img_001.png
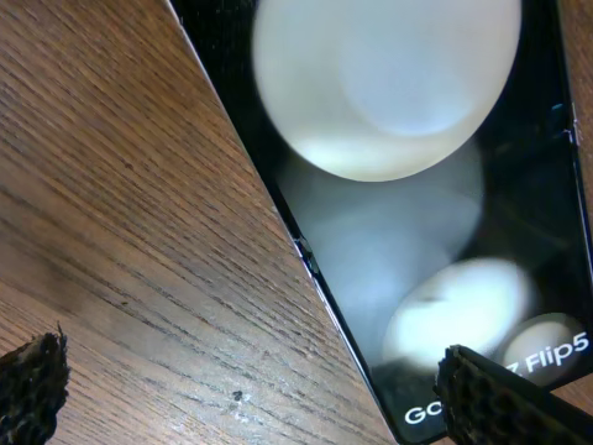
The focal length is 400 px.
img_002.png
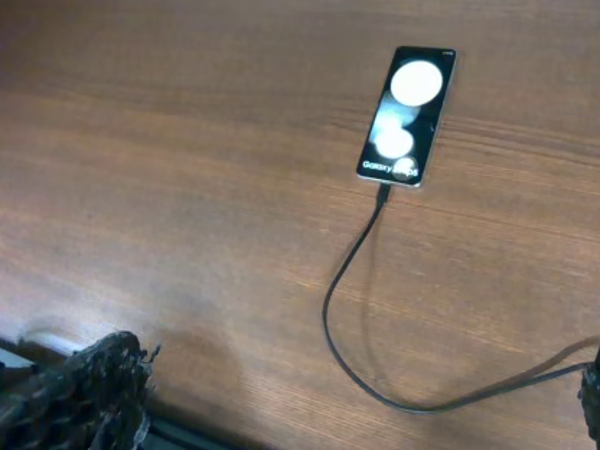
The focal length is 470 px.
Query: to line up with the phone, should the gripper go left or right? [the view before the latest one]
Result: right
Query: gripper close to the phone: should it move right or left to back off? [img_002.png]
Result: left
